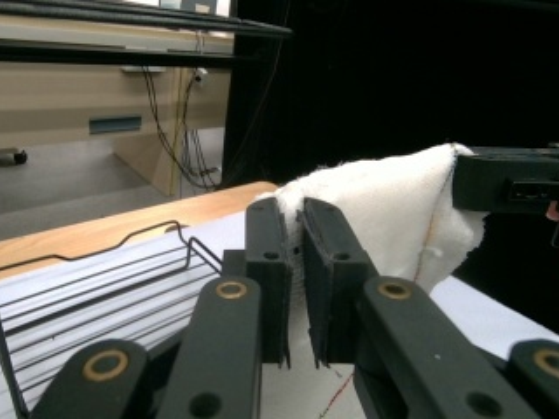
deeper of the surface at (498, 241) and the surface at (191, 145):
the surface at (191, 145)
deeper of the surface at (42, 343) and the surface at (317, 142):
the surface at (317, 142)
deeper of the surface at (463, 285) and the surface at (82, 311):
the surface at (463, 285)
